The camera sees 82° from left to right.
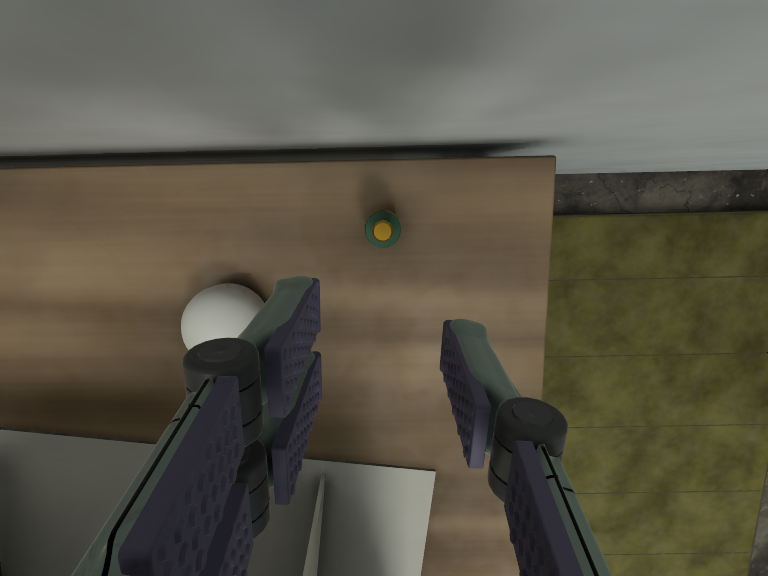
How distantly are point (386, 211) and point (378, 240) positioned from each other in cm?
2.2

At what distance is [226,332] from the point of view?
274 millimetres

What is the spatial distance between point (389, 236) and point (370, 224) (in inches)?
0.72

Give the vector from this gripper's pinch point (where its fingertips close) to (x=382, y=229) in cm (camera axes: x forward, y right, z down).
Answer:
(12.4, 0.0, -5.8)

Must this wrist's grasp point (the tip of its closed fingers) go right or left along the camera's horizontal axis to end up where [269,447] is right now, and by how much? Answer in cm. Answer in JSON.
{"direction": "left", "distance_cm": 2.8}

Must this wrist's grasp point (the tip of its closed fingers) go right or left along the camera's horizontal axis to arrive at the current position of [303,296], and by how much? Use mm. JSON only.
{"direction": "left", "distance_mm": 22}

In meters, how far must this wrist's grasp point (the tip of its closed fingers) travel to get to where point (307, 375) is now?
0.022

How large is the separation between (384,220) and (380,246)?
0.017m

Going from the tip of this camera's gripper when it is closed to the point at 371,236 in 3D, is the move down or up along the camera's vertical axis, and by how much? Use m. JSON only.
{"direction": "up", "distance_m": 0.055}

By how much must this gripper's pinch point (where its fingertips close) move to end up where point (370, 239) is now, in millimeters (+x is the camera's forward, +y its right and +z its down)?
(138, -7, -54)

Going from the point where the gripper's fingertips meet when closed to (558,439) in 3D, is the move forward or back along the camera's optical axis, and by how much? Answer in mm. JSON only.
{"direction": "back", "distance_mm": 40}

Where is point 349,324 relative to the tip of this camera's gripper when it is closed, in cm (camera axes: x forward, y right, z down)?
(18.3, -2.3, 0.2)

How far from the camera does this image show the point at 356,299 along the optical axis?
1.014ft

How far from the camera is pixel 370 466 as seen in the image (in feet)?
1.095

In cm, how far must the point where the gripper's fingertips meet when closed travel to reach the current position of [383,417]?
21.0

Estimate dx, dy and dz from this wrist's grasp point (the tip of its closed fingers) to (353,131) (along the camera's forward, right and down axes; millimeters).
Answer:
(99, -15, -105)

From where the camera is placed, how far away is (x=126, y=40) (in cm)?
8.8

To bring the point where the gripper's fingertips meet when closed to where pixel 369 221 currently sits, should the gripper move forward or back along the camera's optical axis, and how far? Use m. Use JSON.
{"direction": "forward", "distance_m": 0.136}

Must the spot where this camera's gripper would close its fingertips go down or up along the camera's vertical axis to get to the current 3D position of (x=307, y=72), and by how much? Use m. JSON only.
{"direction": "up", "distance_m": 0.080}

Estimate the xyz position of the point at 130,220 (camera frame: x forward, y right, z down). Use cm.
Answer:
(29.8, -17.0, -4.5)
